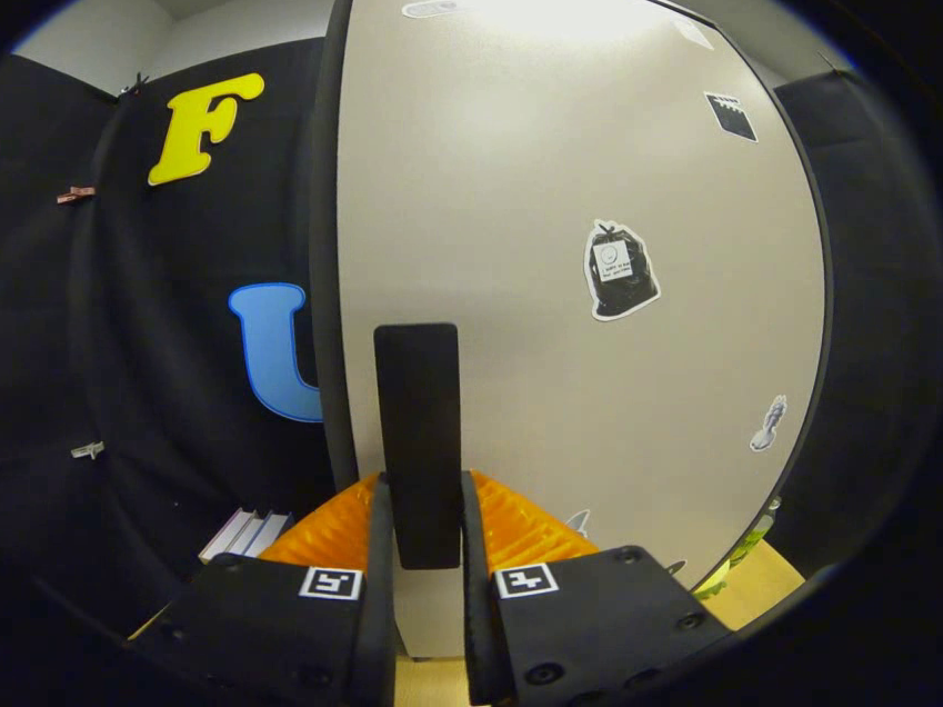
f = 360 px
Q: will need to grip the black door handle located at <418, 440>, how wide is it
(Unit: m)
A: About 0.030 m.
Q: Can you see whether the beige shoe cabinet door located at <577, 241> or the black door handle located at <418, 440> is farther from the camera?
A: The beige shoe cabinet door.
